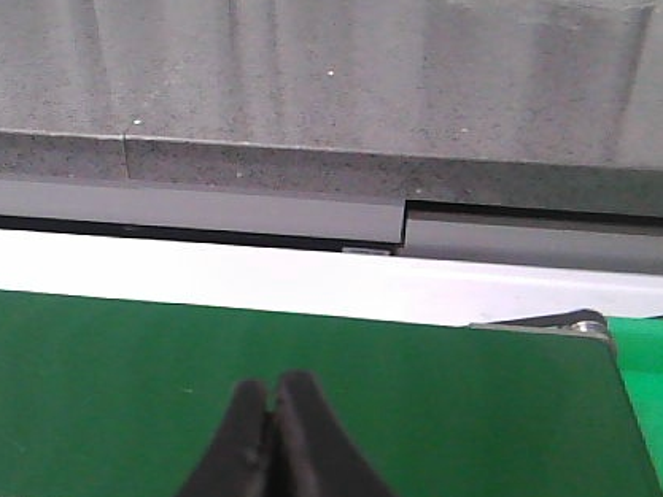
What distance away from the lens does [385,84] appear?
0.68 metres

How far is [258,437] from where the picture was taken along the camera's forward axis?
94mm

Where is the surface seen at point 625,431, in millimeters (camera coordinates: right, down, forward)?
(141, 88, 391)

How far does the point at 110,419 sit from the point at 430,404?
0.16 m

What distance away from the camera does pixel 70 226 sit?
0.64 metres

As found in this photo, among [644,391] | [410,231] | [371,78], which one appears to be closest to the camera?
[644,391]

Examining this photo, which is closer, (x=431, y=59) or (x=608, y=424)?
(x=608, y=424)

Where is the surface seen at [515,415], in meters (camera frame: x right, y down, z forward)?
(0.090, 0.082, 0.395)

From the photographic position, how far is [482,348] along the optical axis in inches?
17.11

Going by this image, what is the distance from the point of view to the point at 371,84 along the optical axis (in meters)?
0.68

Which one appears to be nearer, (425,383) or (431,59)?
(425,383)

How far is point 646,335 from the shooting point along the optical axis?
51.3cm

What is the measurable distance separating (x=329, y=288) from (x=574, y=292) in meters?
0.18

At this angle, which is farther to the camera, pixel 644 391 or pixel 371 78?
pixel 371 78

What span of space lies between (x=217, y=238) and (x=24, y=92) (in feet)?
0.67

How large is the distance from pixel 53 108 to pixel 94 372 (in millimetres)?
290

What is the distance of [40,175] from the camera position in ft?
1.98

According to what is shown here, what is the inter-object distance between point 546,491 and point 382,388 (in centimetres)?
9.1

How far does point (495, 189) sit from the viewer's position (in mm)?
586

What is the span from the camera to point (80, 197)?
62.3 cm

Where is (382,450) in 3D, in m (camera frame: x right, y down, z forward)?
(0.024, 0.095, 0.373)

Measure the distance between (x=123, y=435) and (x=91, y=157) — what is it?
0.28 m

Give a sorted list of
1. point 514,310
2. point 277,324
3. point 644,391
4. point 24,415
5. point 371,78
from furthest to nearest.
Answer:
1. point 371,78
2. point 514,310
3. point 644,391
4. point 277,324
5. point 24,415
